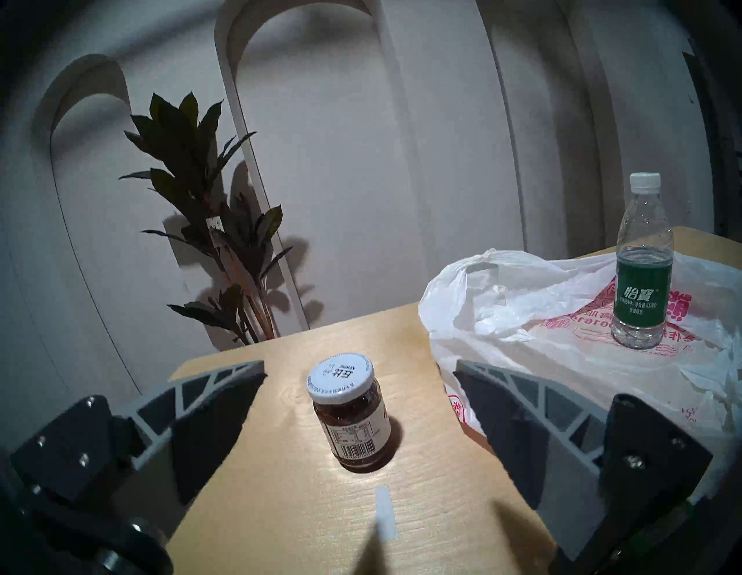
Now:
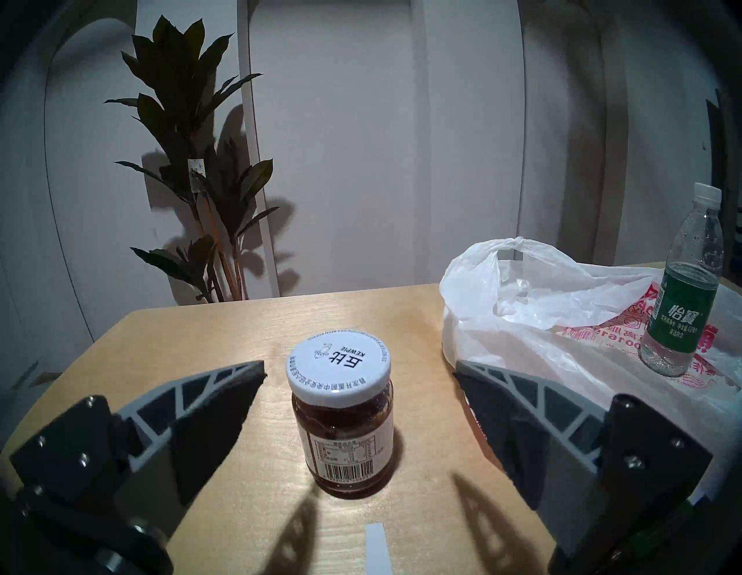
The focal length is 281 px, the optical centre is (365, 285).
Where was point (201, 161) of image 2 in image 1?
[218, 218]
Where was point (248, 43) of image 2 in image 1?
[239, 103]
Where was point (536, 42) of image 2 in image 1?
[505, 41]
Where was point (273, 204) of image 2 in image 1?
[288, 244]
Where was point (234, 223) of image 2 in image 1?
[256, 268]
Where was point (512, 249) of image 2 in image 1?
[480, 263]
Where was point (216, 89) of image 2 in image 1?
[219, 152]
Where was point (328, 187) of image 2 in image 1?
[336, 219]
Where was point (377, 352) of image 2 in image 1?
[363, 365]
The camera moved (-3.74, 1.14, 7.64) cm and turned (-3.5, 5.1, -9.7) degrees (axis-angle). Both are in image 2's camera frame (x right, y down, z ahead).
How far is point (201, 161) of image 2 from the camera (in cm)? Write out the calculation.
Same point in image 1: (218, 218)
Lens distortion: too large to triangulate
Depth ≈ 102.1 cm
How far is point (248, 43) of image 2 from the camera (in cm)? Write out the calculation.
Same point in image 1: (239, 103)
Lens distortion: too large to triangulate
Depth ≈ 112.5 cm
